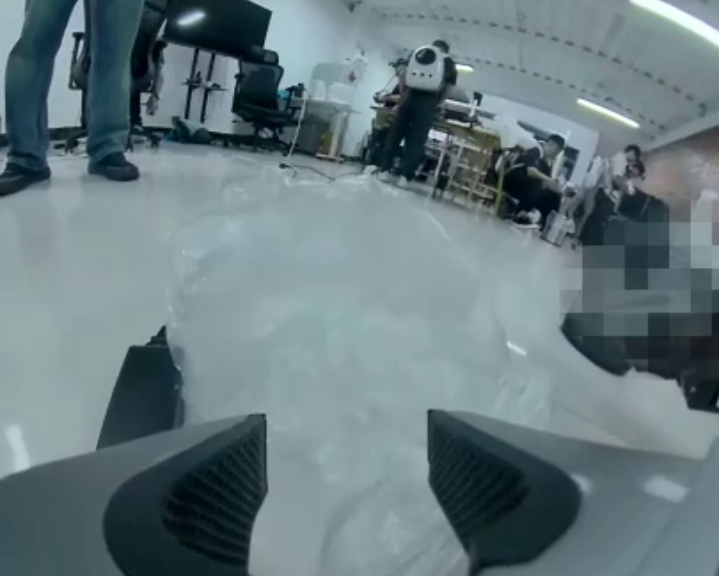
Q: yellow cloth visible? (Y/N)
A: N
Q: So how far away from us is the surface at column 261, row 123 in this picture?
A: 8.1 ft
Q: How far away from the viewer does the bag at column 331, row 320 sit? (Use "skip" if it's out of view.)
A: 1.1 ft
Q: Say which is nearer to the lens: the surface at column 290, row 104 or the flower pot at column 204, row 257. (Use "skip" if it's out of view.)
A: skip
